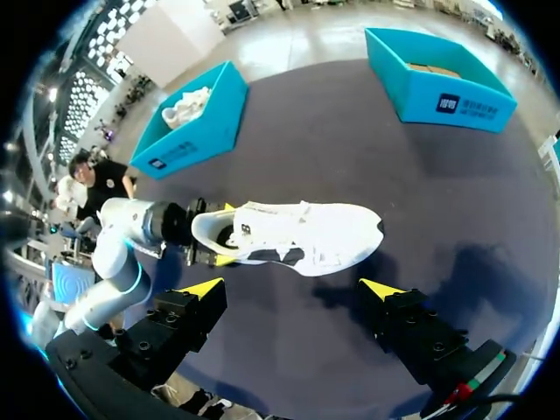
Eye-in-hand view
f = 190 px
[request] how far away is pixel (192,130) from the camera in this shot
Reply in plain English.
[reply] Maybe 13.7 inches.
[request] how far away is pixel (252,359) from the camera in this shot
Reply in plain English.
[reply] Maybe 10.9 inches.
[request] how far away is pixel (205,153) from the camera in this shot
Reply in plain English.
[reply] Maybe 17.2 inches.
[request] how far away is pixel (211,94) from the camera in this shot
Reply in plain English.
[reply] Maybe 13.3 inches.
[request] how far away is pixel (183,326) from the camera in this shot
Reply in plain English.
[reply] Maybe 2.4 inches.
